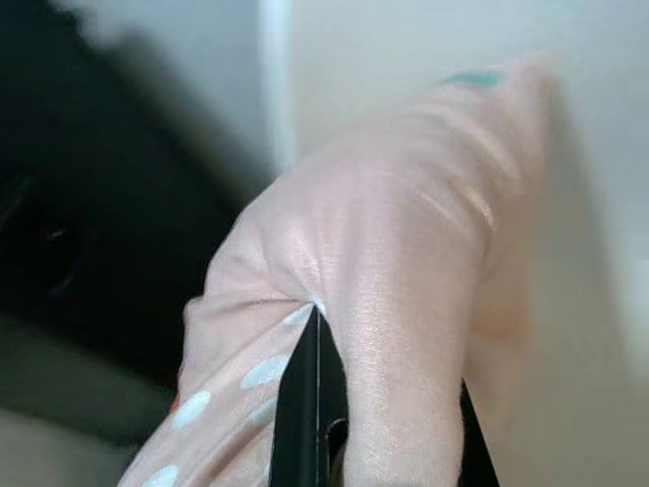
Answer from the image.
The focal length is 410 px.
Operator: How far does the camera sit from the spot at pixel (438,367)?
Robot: Depth: 66 mm.
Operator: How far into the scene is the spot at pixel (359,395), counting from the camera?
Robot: Roughly 66 mm from the viewpoint.
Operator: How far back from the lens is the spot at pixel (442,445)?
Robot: Approximately 60 mm.
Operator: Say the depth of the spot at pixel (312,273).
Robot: It's 106 mm away.
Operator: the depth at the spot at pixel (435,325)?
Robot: Its depth is about 70 mm.
